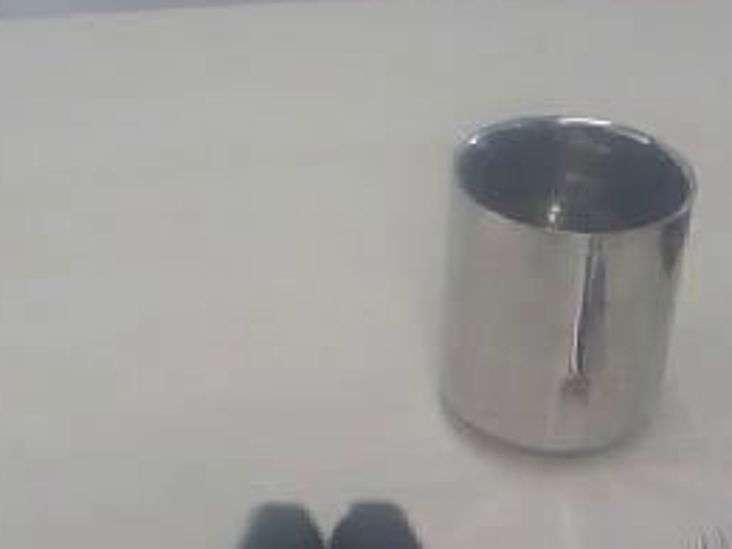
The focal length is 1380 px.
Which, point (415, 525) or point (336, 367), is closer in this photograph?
point (415, 525)

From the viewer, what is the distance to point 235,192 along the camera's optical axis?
526 mm

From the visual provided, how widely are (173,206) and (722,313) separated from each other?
202 mm

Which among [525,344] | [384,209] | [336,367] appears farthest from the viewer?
[384,209]

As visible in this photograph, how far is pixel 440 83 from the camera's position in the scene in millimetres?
610

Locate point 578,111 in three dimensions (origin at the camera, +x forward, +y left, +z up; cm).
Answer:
(59.0, -9.0, 6.9)

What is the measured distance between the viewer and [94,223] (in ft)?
1.66

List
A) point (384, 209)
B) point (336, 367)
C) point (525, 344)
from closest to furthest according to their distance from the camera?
point (525, 344) → point (336, 367) → point (384, 209)

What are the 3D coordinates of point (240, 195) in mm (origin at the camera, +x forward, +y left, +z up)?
(524, 48, 30)

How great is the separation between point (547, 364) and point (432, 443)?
0.05 metres

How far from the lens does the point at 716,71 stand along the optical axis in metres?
0.62

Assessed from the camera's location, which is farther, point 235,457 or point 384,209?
point 384,209

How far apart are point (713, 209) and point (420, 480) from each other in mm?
192

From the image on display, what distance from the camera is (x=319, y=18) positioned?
0.67 meters

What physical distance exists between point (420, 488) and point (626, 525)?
56 millimetres

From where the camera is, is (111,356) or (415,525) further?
(111,356)

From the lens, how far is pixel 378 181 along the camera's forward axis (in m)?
0.54

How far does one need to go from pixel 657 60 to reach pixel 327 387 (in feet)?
0.93

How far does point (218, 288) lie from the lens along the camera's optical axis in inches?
18.53

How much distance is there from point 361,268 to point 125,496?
13.5 cm

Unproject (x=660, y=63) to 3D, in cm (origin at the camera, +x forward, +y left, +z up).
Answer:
(62.9, -13.3, 9.6)

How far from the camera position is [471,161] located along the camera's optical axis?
1.243 ft

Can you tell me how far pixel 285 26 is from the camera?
66.2cm
